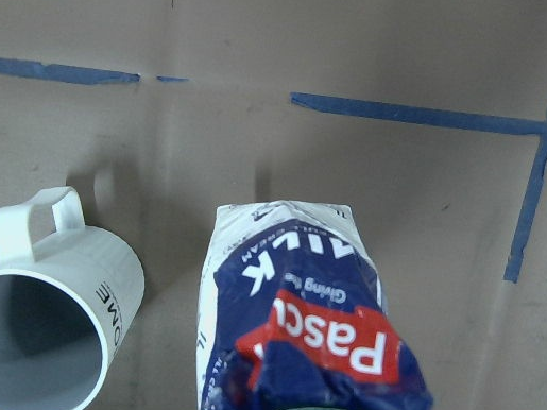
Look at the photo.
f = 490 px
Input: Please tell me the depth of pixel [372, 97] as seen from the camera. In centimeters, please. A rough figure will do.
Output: 31 cm
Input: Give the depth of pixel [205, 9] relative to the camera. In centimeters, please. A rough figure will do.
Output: 29 cm
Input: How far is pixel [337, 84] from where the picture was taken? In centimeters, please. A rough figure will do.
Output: 30 cm
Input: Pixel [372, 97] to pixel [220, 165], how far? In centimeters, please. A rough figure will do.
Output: 10 cm
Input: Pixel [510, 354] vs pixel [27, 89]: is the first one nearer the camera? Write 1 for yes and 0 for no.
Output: 0
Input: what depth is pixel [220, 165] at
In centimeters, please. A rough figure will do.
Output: 31 cm
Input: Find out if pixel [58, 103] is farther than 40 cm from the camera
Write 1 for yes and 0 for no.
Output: 0
